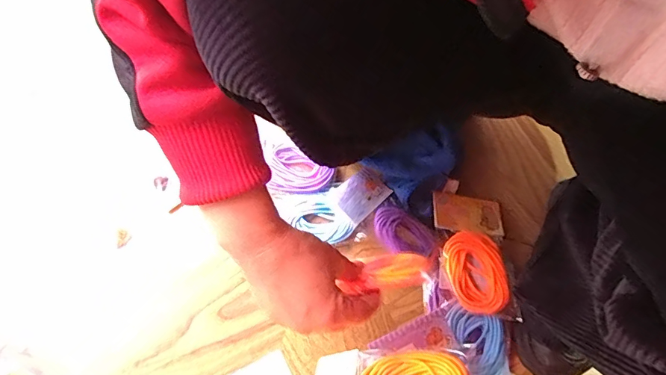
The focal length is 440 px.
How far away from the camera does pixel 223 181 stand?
29.8 cm

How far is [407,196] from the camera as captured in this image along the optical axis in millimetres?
532

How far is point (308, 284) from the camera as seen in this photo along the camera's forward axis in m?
0.323

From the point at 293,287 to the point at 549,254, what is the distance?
0.293 meters

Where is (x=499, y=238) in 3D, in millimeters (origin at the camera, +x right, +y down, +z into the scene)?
(206, 63, 543)

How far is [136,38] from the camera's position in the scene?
26.8 cm

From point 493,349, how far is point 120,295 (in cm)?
42.3

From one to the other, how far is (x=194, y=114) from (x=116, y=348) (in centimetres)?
33.1

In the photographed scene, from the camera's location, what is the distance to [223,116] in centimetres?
29.3

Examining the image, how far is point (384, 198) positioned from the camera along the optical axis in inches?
21.53

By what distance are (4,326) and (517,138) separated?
0.669m

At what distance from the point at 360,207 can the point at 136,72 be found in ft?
0.996

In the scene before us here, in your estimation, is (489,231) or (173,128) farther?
(489,231)

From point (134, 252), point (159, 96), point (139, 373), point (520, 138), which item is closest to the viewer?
point (159, 96)

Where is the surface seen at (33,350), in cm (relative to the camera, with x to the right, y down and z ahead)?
(-32.5, 17.7, 47.6)

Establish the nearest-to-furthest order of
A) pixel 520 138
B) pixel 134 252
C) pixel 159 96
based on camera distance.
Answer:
pixel 159 96 < pixel 134 252 < pixel 520 138

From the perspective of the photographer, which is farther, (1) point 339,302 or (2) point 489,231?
(2) point 489,231

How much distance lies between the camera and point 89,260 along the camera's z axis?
1.653 ft

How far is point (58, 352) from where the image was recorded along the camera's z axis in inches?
18.76

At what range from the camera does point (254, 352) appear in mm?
487

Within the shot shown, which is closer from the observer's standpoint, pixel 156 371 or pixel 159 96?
pixel 159 96

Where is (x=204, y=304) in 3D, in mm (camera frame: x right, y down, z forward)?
(-147, 134, 501)

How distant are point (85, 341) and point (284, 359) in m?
0.219
